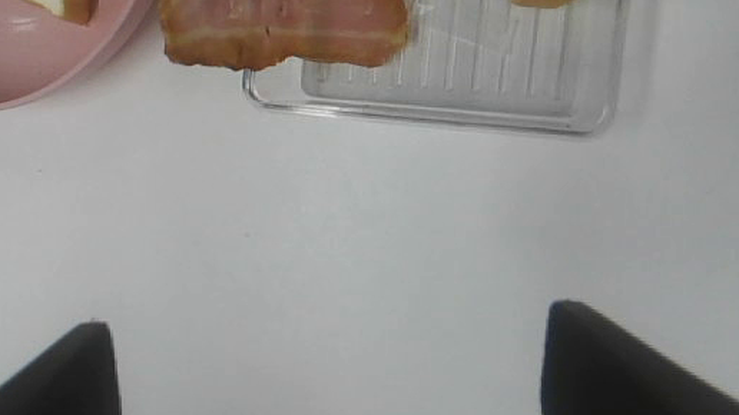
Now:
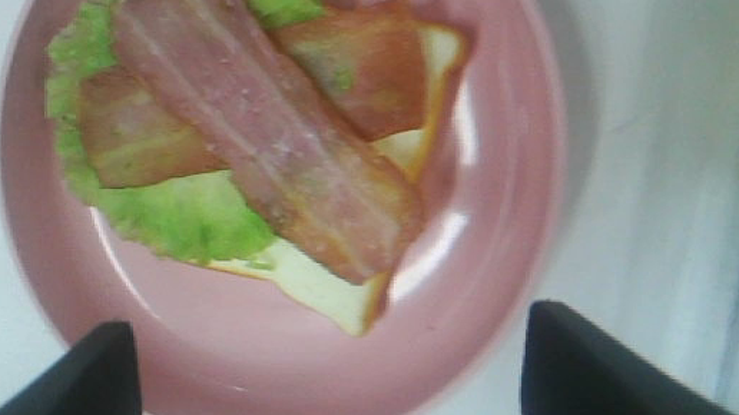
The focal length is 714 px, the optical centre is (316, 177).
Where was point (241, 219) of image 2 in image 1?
out of view
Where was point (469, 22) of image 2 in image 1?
out of view
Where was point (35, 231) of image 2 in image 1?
out of view
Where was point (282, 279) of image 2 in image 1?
out of view
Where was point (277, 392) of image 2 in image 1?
[16, 83]
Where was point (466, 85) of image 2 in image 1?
out of view
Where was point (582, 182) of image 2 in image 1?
out of view
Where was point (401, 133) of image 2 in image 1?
out of view
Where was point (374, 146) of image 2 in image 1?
out of view
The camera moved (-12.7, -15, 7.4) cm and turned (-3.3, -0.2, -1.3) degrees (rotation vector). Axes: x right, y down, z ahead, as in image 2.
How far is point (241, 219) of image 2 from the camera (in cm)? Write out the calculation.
Same point in image 1: out of view, so can't triangulate
Depth by eye ≈ 25.1 cm
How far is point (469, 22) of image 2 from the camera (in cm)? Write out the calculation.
Same point in image 1: out of view, so can't triangulate
Depth by eye ≈ 23.9 cm
